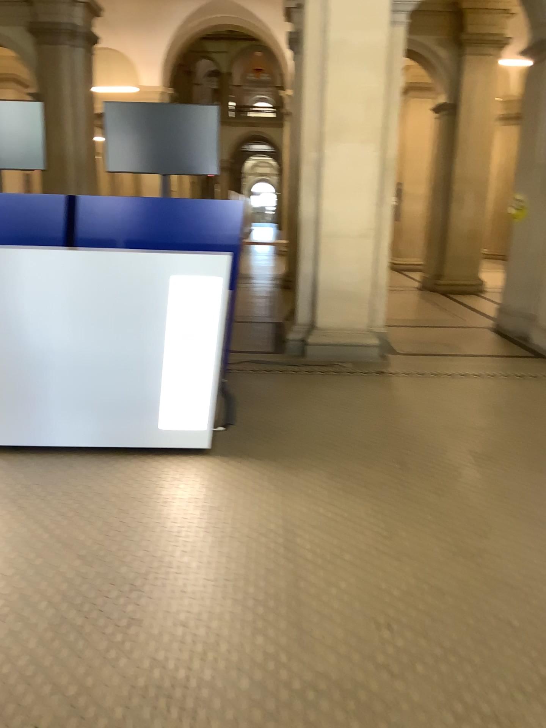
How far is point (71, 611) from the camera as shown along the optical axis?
2156 millimetres

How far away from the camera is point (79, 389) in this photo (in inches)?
135

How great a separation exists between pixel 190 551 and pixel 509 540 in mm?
1410

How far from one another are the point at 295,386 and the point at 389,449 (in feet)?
4.37

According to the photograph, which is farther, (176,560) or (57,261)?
(57,261)

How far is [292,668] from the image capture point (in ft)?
6.28

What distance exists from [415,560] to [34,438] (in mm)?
2239

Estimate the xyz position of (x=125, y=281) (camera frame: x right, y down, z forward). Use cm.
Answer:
(-80, -43, 325)

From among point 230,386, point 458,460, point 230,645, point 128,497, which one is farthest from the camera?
point 230,386

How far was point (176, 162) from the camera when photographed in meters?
4.85

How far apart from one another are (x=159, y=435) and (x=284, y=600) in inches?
60.0

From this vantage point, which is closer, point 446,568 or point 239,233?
point 446,568

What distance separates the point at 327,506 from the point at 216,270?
1368 millimetres

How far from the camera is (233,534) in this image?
268 centimetres

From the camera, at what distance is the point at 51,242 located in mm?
4672

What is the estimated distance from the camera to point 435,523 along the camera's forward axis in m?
2.82

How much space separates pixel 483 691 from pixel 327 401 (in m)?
2.79

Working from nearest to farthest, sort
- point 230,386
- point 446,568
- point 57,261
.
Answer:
point 446,568 < point 57,261 < point 230,386

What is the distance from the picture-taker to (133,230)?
15.6 feet

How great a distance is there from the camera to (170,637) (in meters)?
2.04

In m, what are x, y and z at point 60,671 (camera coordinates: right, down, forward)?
(-0.67, 0.96, 1.88)

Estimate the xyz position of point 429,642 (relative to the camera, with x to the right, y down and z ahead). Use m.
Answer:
(0.52, 0.95, 2.04)
